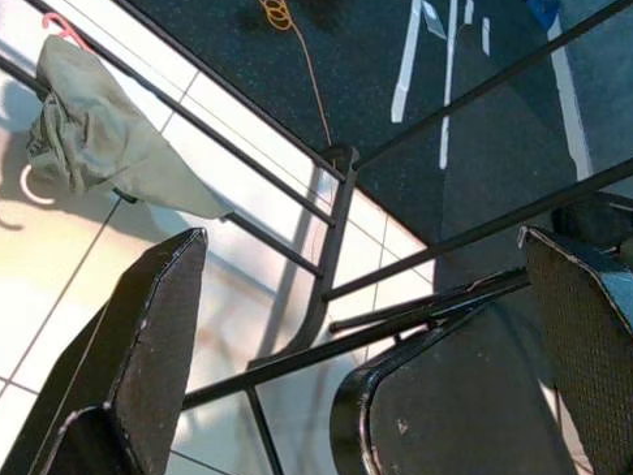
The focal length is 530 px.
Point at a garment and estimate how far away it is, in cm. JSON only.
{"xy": [90, 139], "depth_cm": 69.2}
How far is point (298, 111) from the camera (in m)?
1.22
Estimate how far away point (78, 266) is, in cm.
76.1
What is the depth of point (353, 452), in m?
0.47
